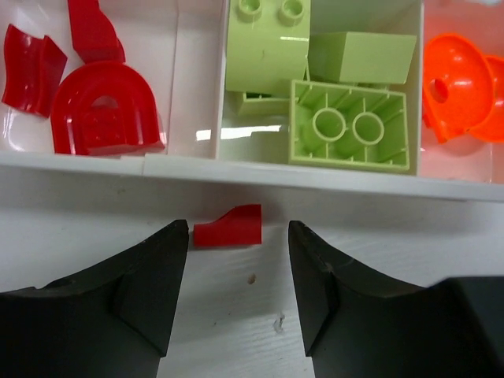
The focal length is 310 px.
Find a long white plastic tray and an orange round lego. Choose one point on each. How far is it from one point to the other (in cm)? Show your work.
Long white plastic tray: at (172, 38), depth ≈ 15.6 cm
Orange round lego: at (459, 98), depth ≈ 14.7 cm
Offset across the image ≈ 14.4 cm
Depth offset = 15.6 − 14.7 = 0.9 cm
Total distance = √(offset across the image² + depth offset²) = √(14.4² + 0.9²) = 14.4 cm
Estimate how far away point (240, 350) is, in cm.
15.6
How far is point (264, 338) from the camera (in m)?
0.158
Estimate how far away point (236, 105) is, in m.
0.155
